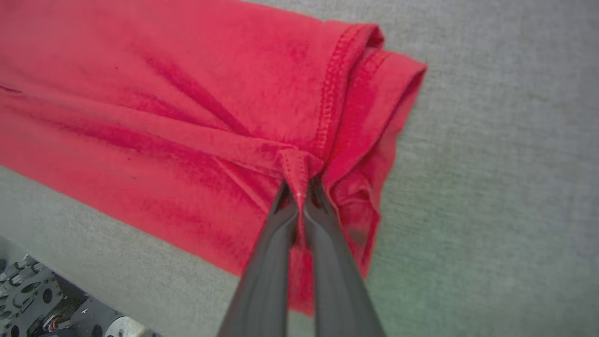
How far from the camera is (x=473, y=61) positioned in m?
0.096

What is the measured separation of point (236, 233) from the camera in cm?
11.4

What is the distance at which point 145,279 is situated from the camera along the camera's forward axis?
12.5cm

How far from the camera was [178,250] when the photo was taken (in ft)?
0.395

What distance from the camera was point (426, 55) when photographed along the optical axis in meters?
0.100

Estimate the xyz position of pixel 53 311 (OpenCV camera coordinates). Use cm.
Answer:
(-42.0, 25.1, 36.1)

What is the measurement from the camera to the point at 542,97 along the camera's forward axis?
90 mm

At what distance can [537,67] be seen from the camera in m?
0.091

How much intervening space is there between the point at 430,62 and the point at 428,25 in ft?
0.062

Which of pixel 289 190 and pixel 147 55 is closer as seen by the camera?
pixel 289 190

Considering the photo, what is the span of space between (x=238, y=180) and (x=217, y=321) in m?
0.071

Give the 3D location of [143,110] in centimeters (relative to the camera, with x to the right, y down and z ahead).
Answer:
(-8.7, -3.1, 12.7)

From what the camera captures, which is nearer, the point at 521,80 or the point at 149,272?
the point at 521,80

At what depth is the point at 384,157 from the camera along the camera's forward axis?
0.322 ft

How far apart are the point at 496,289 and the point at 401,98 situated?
0.086 metres

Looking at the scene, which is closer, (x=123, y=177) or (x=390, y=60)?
(x=390, y=60)

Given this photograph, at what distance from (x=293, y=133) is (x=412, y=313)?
0.092m

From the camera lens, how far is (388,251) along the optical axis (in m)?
0.097

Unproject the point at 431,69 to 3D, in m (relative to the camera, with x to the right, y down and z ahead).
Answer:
(0.059, -0.042, 0.099)

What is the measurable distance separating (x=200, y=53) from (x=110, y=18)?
0.240 ft

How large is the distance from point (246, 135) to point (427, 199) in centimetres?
8.7
